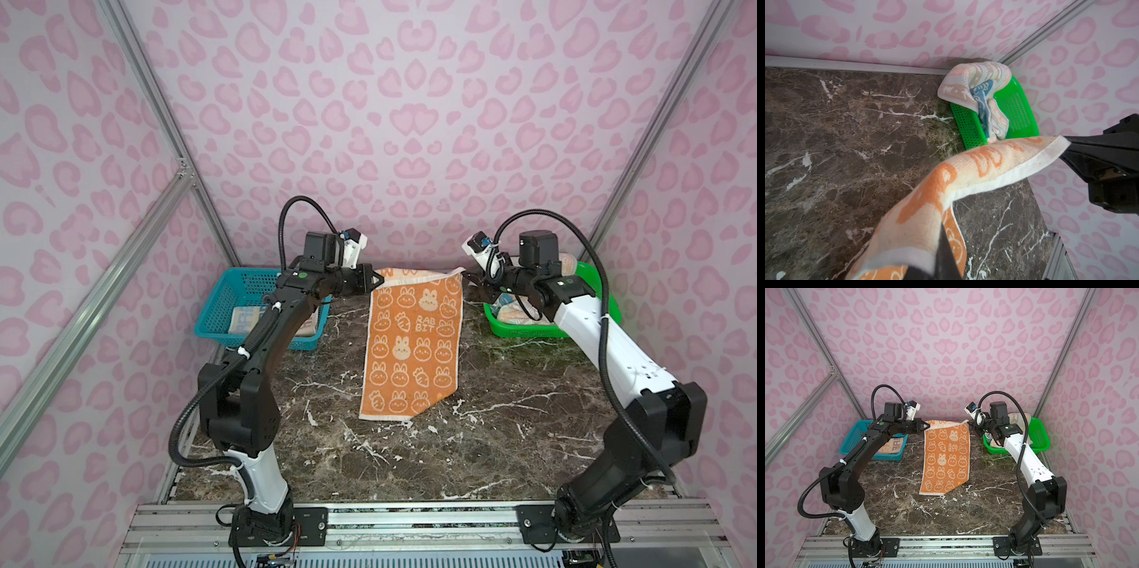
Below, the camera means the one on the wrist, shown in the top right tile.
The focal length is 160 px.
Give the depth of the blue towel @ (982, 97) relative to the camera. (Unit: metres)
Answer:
Maybe 0.420 metres.
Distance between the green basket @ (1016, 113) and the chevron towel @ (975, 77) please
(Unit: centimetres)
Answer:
It's about 29.5 centimetres.
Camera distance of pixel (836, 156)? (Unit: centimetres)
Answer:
Somewhere near 25.0 centimetres.
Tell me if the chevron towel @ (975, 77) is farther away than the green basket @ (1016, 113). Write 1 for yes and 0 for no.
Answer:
0
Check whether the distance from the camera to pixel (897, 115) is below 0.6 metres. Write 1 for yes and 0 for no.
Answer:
1
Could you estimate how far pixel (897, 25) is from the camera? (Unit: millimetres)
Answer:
Depth: 313 millimetres.
